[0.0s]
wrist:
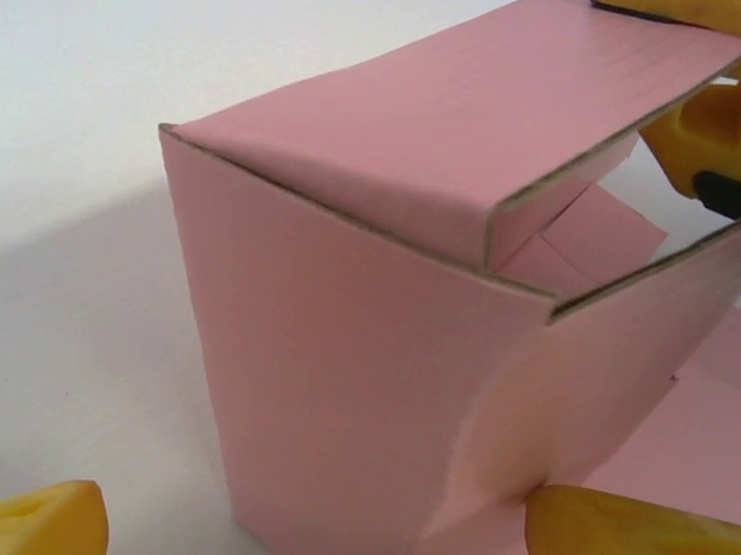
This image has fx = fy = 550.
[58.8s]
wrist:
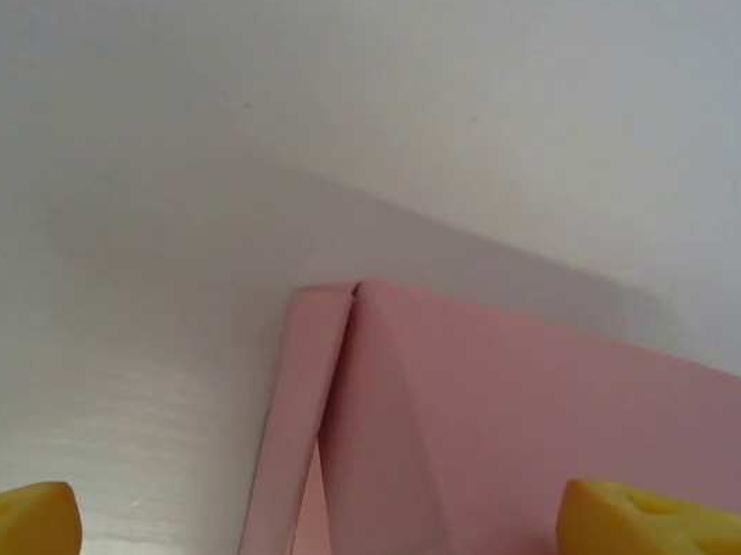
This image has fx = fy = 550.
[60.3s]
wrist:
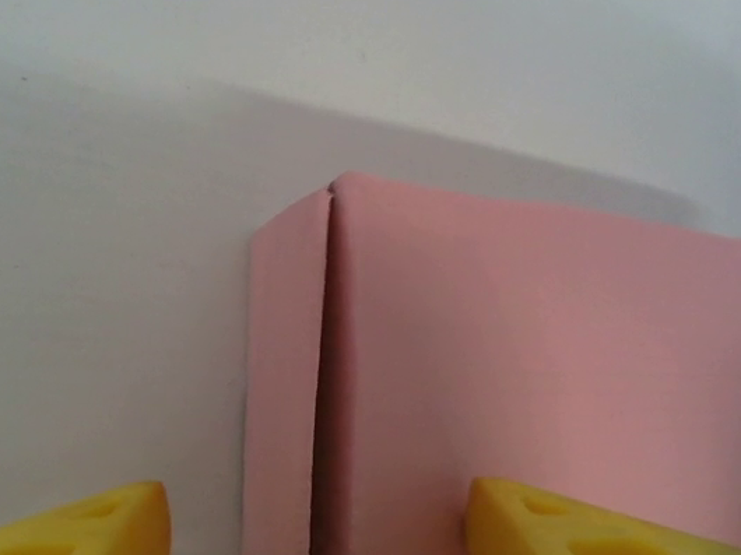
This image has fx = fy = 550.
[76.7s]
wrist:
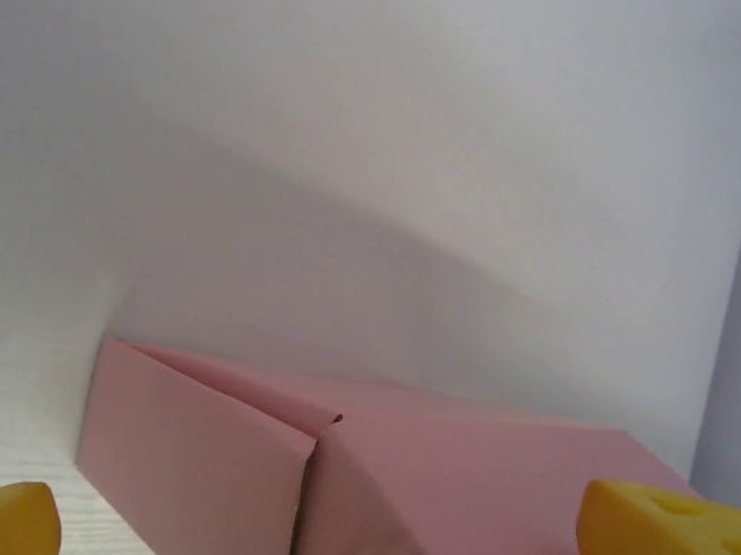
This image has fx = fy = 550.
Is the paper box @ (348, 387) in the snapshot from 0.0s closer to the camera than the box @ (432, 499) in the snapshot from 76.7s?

yes

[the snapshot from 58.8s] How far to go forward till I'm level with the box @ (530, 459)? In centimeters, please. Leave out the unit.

2.1

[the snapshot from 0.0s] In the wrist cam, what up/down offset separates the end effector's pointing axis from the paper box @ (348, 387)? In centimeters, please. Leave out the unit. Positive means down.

-3.1

